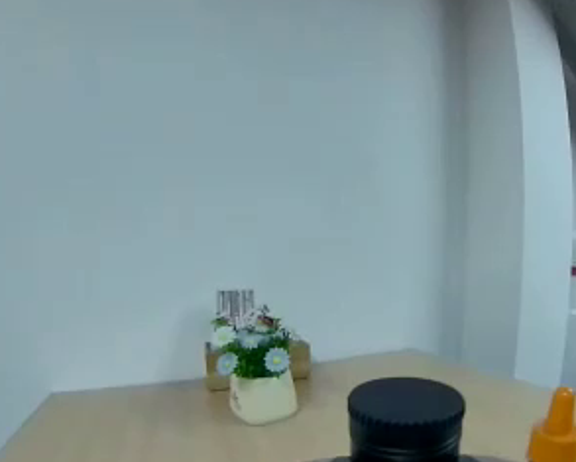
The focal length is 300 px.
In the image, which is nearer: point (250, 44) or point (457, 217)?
point (250, 44)

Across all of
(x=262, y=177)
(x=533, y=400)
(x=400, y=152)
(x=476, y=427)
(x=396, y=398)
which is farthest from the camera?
(x=400, y=152)

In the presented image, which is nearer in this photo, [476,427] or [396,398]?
[396,398]

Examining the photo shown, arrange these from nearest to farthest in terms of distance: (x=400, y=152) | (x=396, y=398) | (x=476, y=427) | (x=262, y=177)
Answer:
(x=396, y=398), (x=476, y=427), (x=262, y=177), (x=400, y=152)

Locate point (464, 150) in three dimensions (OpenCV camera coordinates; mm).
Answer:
(671, -355, 1051)

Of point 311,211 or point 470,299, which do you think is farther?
point 470,299

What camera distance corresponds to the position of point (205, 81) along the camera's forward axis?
2.487ft

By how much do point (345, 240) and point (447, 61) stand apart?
0.906 meters

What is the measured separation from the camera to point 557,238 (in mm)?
888

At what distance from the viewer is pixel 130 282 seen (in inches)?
25.63

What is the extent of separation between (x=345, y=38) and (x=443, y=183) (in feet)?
1.948

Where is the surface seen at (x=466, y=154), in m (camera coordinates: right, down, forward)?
(0.681, -0.341, 1.051)

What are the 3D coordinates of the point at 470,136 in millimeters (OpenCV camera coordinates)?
(706, -424, 1064)

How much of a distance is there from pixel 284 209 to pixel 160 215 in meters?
0.290

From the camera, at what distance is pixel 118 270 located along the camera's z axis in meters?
0.646

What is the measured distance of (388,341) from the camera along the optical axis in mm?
836

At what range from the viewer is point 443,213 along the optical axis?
974 millimetres

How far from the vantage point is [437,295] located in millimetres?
923

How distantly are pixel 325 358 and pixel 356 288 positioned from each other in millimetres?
222

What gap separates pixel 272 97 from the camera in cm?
81.3

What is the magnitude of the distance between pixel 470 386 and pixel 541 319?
642 mm

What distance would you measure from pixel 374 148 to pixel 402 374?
26.30 inches

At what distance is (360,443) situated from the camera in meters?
0.078
